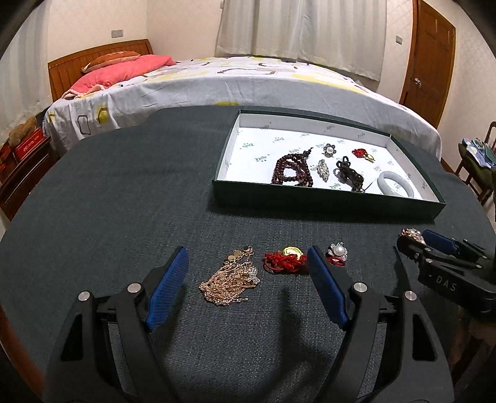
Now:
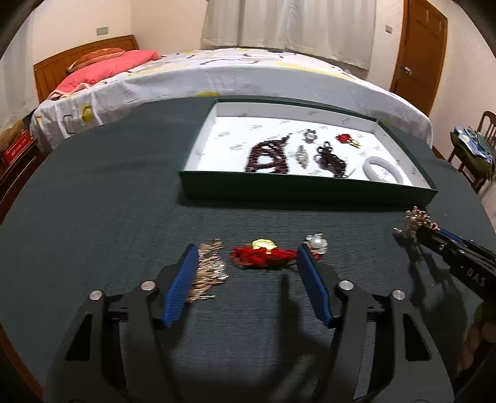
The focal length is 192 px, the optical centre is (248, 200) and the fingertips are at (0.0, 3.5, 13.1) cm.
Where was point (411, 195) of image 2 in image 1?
[421, 208]
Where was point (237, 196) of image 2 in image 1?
[266, 206]
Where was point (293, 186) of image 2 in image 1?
[317, 198]
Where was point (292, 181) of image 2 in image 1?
[316, 194]
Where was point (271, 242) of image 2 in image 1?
[298, 250]
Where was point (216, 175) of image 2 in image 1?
[247, 186]
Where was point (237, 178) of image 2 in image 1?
[266, 189]
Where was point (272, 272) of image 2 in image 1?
[300, 276]
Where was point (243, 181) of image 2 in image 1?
[271, 192]
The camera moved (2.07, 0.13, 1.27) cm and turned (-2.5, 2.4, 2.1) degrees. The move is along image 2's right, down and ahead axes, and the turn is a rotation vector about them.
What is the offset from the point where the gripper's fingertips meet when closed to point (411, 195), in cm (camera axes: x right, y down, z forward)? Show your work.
Same point in image 1: (421, 208)
Lens distortion: too large to triangulate
Depth ≈ 17.0 cm
Right of the camera ≈ 19.9 cm
Down from the camera ≈ -0.6 cm
Offset = (right, down, depth) − fingertips = (19.9, -0.6, 17.0) − (0.0, 3.5, 13.1) = (19.9, -4.1, 3.9) cm
Between the fingers? no
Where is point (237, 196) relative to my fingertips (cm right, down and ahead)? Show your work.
Same point in image 1: (266, 206)
Lens distortion: small
Corrected for the turn = (266, 206) rotated by (2.5, -2.4, -2.1) degrees = (258, 197)
Shift in x = 258 − 237 = 21 px
Pixels from centre = 258 − 248 = 10 px
Depth = (focal length × move right − pixels from centre × move ahead) / shift = (192 × 2.07 − 10 × 1.27) / 21 = (397.44 − 12.7) / 21 = 384.74 / 21 = 18.3 cm
Right of the camera = (x − centre x) × depth / focal length = (237 − 248) × 18.3 / 192 = -1.0 cm
Down from the camera = (y − centre y) × depth / focal length = (196 − 200) × 18.3 / 192 = -0.4 cm
Offset = (right, down, depth) − fingertips = (-1.0, -0.4, 18.3) − (0.0, 3.5, 13.1) = (-1.0, -3.9, 5.2) cm
Between the fingers? no
